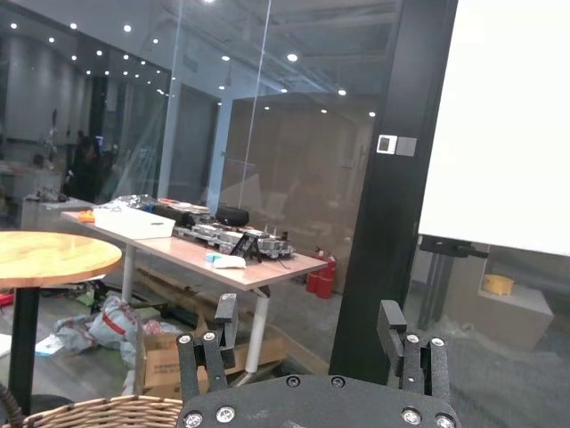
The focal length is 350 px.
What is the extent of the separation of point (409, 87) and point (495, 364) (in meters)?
1.206

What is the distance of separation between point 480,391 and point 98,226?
1.880 metres

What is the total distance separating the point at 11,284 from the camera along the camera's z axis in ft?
3.198

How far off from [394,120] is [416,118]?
0.314 feet

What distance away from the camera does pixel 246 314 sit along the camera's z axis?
2375mm

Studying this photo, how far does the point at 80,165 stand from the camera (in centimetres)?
380.5

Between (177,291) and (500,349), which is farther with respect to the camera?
(177,291)

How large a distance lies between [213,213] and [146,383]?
38.29 inches

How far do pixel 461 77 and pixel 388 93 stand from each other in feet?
1.740

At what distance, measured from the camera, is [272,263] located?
162.4 centimetres

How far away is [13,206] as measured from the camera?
11.565ft

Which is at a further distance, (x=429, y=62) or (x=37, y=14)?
(x=37, y=14)

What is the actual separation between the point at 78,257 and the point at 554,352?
174.7cm

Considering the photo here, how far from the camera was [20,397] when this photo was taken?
1164 millimetres

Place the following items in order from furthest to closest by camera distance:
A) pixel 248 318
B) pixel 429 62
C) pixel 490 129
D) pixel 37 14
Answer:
pixel 37 14 → pixel 248 318 → pixel 429 62 → pixel 490 129

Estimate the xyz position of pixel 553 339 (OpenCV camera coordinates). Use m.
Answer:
(0.974, 0.447, 1.261)

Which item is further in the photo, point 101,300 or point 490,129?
point 101,300

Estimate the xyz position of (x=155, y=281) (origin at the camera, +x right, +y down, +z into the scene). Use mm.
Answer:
(-1004, 506, 2715)

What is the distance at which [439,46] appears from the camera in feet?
4.996

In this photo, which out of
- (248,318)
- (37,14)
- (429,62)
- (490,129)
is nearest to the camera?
(490,129)

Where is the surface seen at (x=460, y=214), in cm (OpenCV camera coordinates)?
(59.3, -0.5, 118.5)

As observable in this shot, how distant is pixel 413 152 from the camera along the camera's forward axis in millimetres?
1606

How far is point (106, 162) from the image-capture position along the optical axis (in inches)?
152.01
